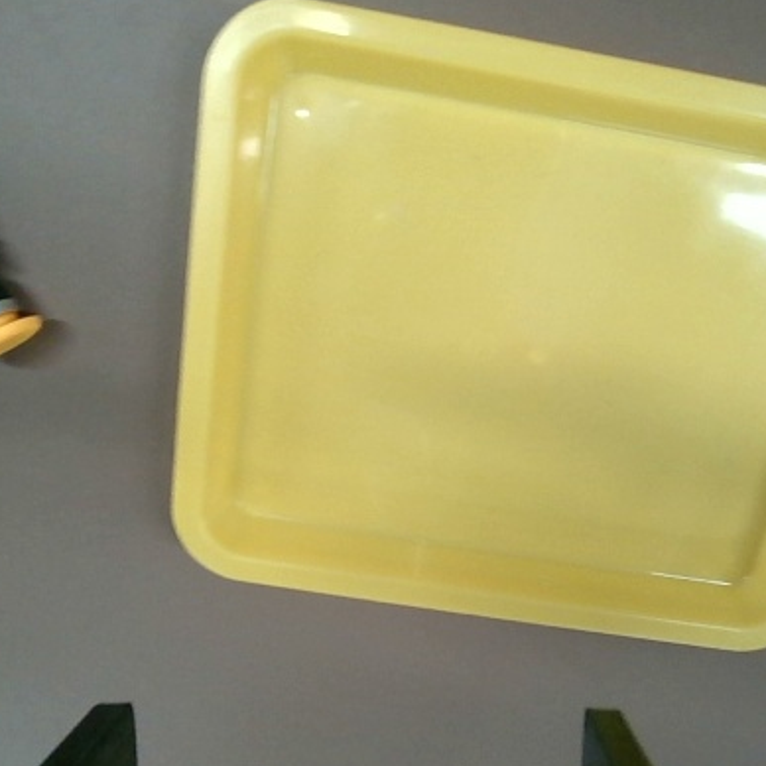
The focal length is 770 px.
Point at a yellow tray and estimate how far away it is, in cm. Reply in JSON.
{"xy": [570, 325], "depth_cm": 37.4}
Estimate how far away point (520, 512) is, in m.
0.406
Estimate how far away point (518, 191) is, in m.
0.354
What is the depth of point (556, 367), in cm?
38.1
